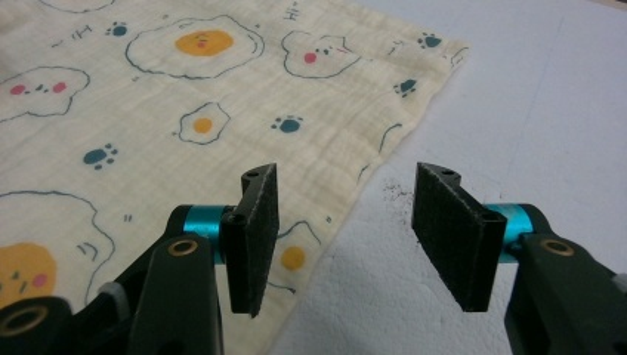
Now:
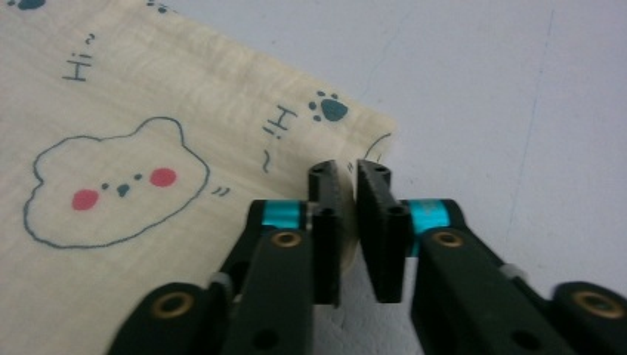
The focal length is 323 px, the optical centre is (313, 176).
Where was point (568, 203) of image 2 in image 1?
[567, 112]
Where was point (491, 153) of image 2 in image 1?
[516, 85]
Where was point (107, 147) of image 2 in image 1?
[288, 66]
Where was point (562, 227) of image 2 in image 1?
[562, 122]
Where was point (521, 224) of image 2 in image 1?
[534, 118]
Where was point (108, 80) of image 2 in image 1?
[283, 38]
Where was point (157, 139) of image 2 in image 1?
[315, 65]
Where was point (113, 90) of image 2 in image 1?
[286, 42]
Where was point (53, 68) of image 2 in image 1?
[253, 31]
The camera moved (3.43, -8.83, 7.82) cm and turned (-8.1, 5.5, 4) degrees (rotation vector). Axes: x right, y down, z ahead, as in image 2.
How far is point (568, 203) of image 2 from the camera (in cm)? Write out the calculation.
Same point in image 1: (567, 112)
Lens distortion: small
Without the rotation = (567, 112) rotated by (8.1, -5.5, -4) degrees = (523, 53)
Parallax in y = 53 − 203 = -150 px
Pixels from centre = 53 − 176 = -123 px
Depth = (focal length × move down − pixels from centre × move ahead) / parallax = (323 × (-8.83) − (-123) × 7.82) / (-150) = (-2852.09 − (-961.86)) / (-150) = -1890.23 / (-150) = 12.6 cm
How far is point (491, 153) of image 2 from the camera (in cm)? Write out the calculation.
Same point in image 1: (516, 85)
Lens distortion: small
Without the rotation = (516, 85) rotated by (8.1, -5.5, -4) degrees = (476, 27)
Parallax in y = 27 − 153 = -126 px
Pixels from centre = 27 − 176 = -149 px
Depth = (focal length × move down − pixels from centre × move ahead) / parallax = (323 × (-8.83) − (-149) × 7.82) / (-126) = (-2852.09 − (-1165.18)) / (-126) = -1686.91 / (-126) = 13.4 cm
